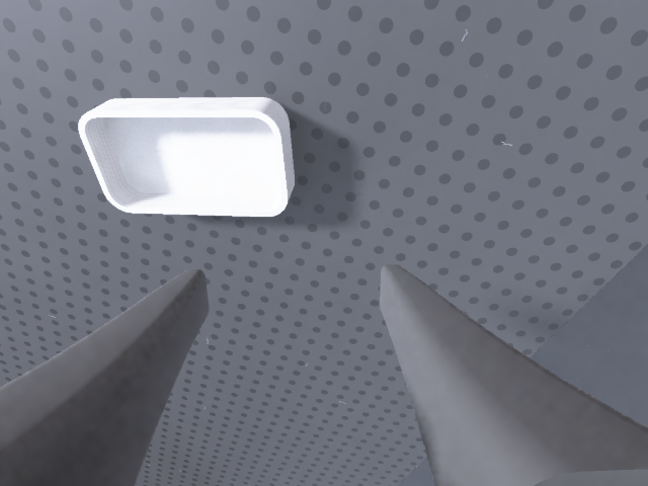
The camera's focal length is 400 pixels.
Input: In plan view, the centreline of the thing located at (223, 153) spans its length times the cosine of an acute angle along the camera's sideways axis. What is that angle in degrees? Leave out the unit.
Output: 3
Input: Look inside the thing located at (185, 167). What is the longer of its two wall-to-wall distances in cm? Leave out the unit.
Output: 7.4
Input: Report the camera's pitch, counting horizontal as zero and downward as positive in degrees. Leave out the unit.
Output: 53
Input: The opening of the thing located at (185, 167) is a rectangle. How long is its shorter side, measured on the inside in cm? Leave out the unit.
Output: 3.9
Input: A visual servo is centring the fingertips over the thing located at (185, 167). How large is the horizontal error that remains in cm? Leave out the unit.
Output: 5.3
